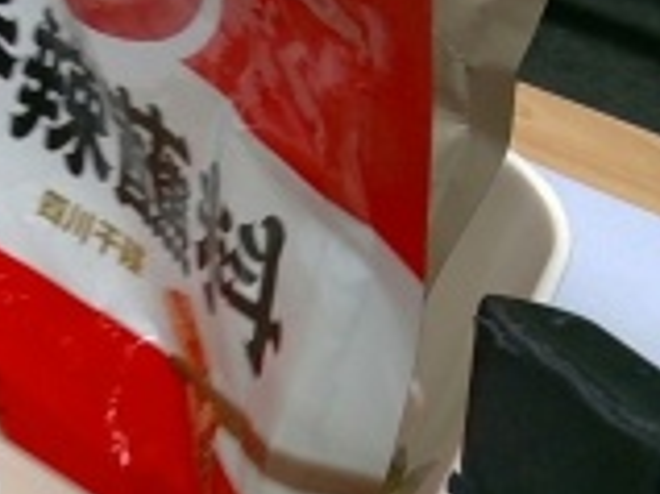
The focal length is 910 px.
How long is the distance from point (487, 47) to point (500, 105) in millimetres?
11

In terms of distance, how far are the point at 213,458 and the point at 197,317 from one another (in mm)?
24

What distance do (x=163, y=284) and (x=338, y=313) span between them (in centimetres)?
4.9

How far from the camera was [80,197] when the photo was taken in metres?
0.162

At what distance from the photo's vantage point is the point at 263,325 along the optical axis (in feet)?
0.398

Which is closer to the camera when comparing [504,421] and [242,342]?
[504,421]

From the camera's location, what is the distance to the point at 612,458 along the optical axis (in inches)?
3.11

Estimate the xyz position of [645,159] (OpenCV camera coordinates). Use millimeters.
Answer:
(122, -34, 395)

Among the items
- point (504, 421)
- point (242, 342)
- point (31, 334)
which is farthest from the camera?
point (31, 334)

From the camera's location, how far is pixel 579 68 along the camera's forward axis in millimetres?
1676

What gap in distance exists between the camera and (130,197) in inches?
6.00

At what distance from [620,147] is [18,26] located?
0.952 ft

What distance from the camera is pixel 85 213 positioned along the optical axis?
162mm

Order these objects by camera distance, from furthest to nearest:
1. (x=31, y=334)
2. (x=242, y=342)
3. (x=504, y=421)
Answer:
(x=31, y=334), (x=242, y=342), (x=504, y=421)

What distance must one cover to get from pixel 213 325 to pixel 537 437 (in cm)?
5.8

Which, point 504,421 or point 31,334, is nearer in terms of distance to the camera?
point 504,421

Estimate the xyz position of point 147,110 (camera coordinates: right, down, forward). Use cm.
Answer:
(-2.8, -2.1, 13.6)

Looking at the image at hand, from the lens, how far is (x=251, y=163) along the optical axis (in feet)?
0.381

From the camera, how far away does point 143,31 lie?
0.129m

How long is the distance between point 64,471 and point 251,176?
0.083 meters

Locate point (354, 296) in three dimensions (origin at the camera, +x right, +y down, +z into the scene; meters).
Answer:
(0.002, 0.006, 0.108)

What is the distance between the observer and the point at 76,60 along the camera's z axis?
0.502 feet
